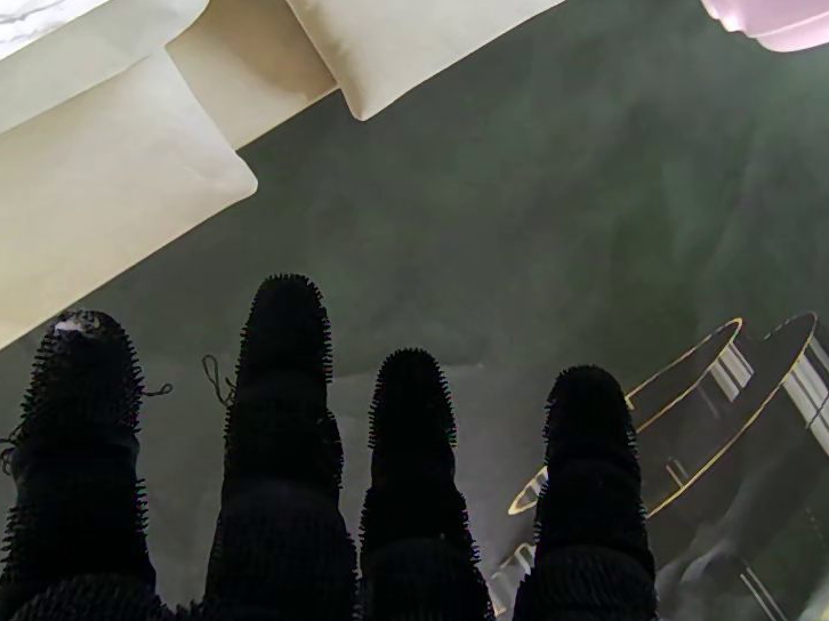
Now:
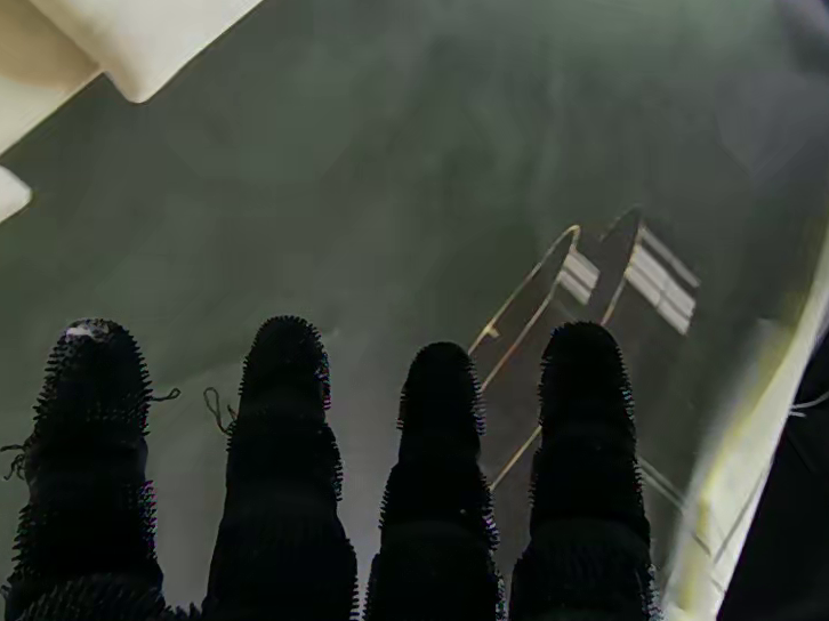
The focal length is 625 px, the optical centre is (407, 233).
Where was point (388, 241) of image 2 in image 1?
[548, 291]
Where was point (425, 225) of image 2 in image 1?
[586, 283]
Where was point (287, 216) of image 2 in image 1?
[462, 247]
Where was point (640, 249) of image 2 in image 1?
[804, 358]
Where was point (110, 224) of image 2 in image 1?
[314, 224]
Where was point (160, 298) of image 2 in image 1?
[340, 299]
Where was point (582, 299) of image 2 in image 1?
[730, 395]
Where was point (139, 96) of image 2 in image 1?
[363, 114]
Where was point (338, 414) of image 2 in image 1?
[465, 443]
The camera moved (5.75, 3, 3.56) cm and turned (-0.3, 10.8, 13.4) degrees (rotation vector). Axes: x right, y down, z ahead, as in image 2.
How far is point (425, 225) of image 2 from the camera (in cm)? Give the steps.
Match in image 1: (586, 283)
Lens distortion: small
Without the rotation = (586, 283) rotated by (0.3, -10.8, -13.4) degrees = (471, 250)
Disparity in x = 471 - 425 = 46 px
Pixels from centre = 471 - 407 = 64 px
Depth = (focal length × move right - pixels from centre × move ahead) / disparity = (625 × 5.75 - 64 × 3.56) / 46 = (3593.75 - 227.84) / 46 = 3365.91 / 46 = 73.2 cm
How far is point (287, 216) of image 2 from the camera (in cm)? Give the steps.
Match in image 1: (462, 247)
Lens distortion: small
Without the rotation = (462, 247) rotated by (0.3, -10.8, -13.4) degrees = (346, 244)
Disparity in x = 346 - 287 = 59 px
Pixels from centre = 346 - 407 = -61 px
Depth = (focal length × move right - pixels from centre × move ahead) / disparity = (625 × 5.75 - (-61) × 3.56) / 59 = (3593.75 - (-217.16)) / 59 = 3810.91 / 59 = 64.6 cm
